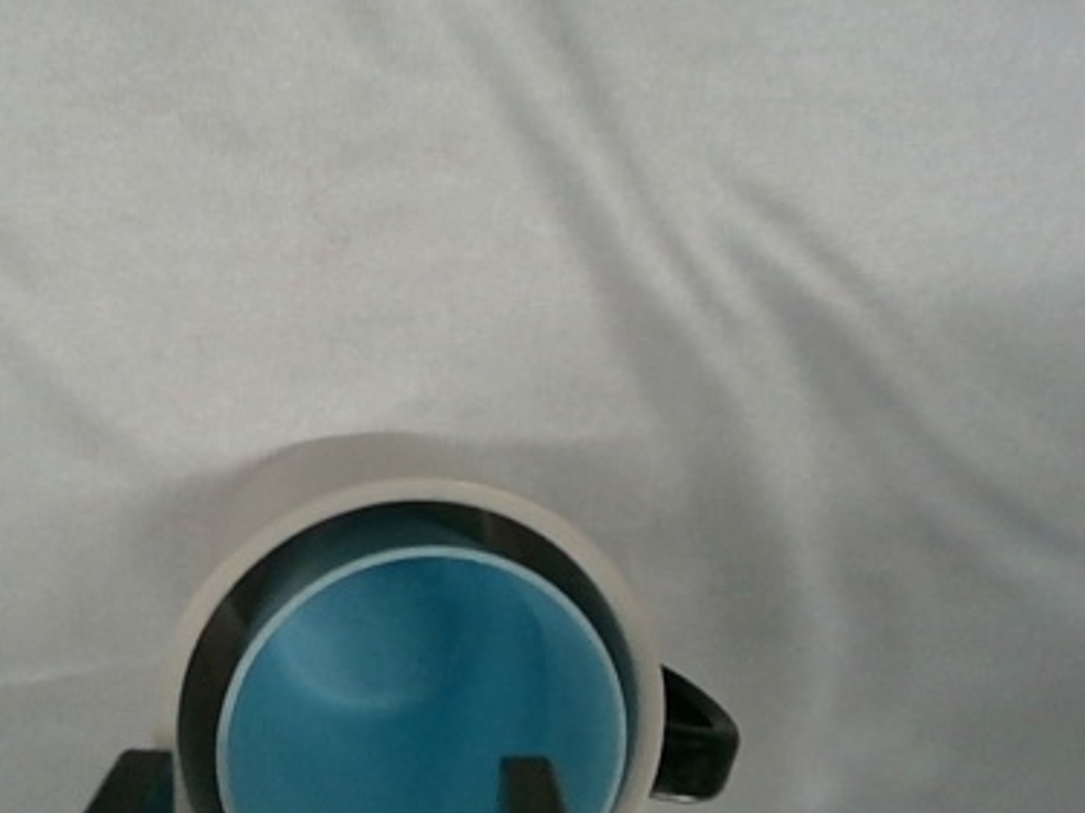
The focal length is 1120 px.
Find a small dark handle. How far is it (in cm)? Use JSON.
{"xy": [696, 739], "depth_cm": 26.9}
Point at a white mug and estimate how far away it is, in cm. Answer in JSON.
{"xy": [402, 514], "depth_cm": 21.1}
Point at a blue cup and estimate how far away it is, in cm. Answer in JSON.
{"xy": [411, 736], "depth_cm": 26.4}
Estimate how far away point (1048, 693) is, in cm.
31.8
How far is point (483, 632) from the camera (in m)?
0.261
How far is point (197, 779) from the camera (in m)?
0.195
